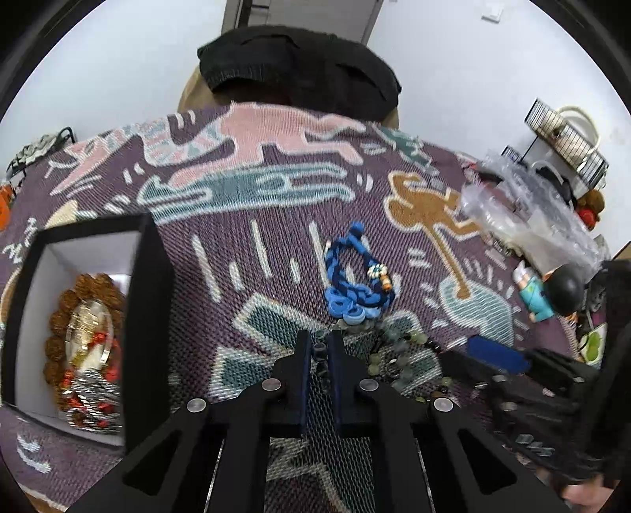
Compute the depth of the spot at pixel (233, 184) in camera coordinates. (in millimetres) 213mm
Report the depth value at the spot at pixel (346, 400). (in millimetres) 72mm
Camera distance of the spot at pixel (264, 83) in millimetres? 370mm
